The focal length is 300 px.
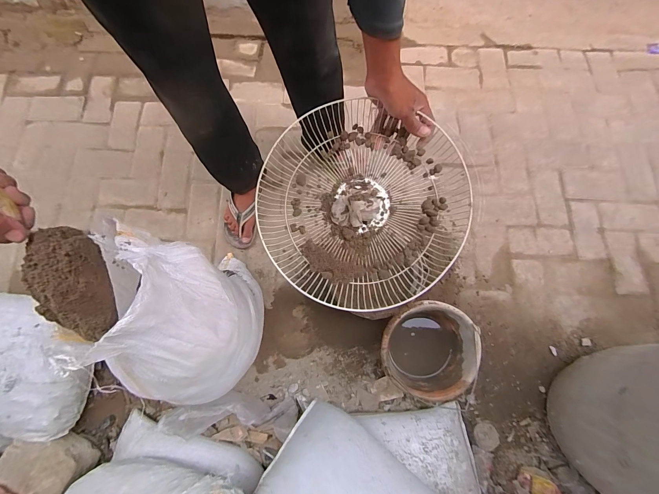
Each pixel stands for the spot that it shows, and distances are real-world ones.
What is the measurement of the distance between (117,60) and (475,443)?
5.696 feet

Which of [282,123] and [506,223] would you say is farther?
[282,123]

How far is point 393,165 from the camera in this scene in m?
0.543

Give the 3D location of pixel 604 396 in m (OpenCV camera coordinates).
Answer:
(0.557, 0.304, 0.609)

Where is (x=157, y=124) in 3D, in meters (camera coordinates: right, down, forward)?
(-0.608, -0.433, 1.061)

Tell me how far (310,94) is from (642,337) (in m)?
1.129

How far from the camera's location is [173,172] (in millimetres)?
1031

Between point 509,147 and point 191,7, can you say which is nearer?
point 191,7

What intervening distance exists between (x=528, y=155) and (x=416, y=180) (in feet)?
2.348

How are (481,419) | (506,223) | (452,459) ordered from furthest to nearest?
1. (506,223)
2. (481,419)
3. (452,459)

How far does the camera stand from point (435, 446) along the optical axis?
0.713 m

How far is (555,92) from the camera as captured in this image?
1072 millimetres

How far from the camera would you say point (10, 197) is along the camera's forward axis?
0.352 metres

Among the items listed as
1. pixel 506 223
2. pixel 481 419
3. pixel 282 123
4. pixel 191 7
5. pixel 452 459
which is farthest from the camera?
pixel 282 123

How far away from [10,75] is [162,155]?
67.9 cm

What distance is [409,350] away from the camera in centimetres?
84.6

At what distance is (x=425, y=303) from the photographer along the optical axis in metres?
0.765

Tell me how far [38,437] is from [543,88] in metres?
1.848

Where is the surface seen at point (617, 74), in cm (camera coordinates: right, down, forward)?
(104.1, -62.6, 108.6)

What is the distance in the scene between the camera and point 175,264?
501mm

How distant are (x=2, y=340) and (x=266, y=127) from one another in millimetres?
951

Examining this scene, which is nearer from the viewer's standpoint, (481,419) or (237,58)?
(481,419)

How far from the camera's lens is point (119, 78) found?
1.104 m
